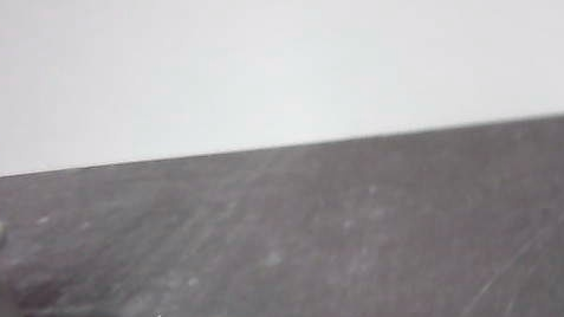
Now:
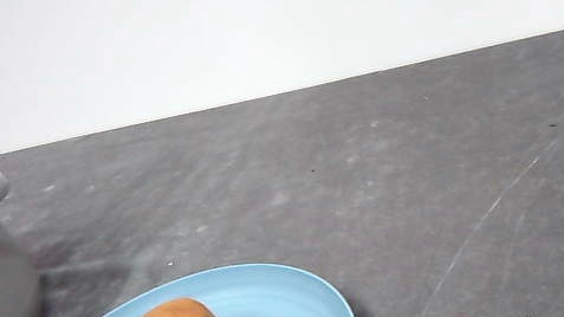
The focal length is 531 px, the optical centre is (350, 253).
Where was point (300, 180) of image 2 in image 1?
[296, 240]
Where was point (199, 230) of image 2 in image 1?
[190, 283]
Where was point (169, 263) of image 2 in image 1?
[158, 316]
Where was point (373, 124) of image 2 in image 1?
[371, 190]
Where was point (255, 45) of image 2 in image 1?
[263, 99]
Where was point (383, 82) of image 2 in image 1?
[384, 147]
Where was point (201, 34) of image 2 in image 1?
[211, 84]
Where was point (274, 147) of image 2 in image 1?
[273, 202]
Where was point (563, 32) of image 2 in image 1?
[559, 116]
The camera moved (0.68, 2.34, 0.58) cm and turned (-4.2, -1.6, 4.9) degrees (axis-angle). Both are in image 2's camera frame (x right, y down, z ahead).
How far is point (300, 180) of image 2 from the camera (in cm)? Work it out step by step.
Same point in image 1: (296, 240)
Lens distortion: small
With the camera's turn undone = (296, 240) rotated by (4.2, 1.6, -4.9) degrees = (308, 205)
Parallax in y = 205 - 180 = 25 px
Pixels from centre = 205 - 253 = -48 px
Depth = (focal length * move down - pixels from centre * move ahead) / parallax = (531 * 2.34 - (-48) * 0.58) / 25 = (1242.54 - (-27.84)) / 25 = 1270.38 / 25 = 50.8 cm
